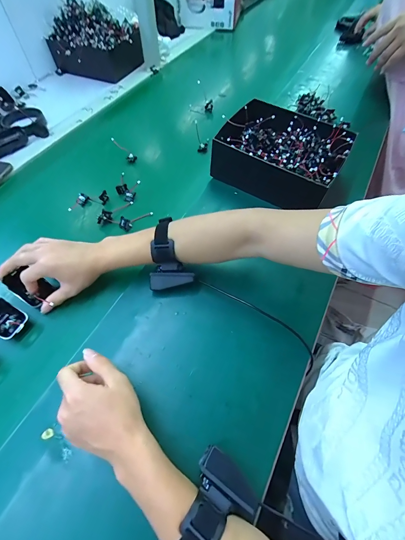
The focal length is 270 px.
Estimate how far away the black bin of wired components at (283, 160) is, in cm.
55.6
